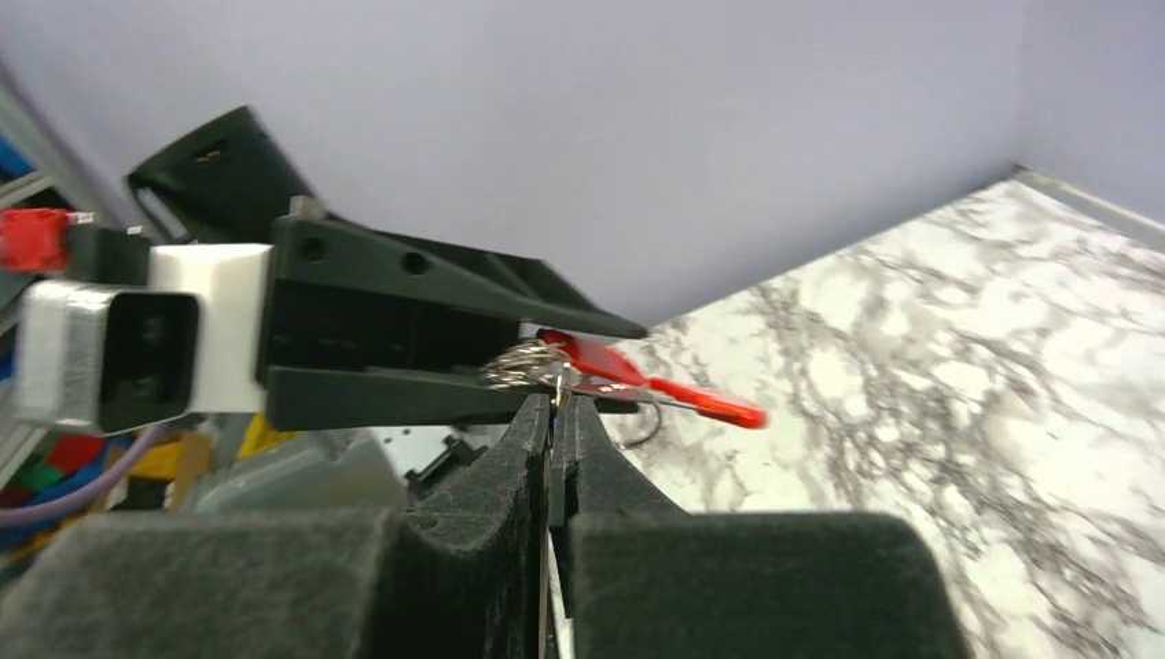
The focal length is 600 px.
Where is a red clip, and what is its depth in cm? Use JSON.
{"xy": [35, 253], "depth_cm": 15.8}
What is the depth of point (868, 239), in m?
0.79
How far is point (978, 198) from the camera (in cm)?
76.8
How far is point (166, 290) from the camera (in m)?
0.18
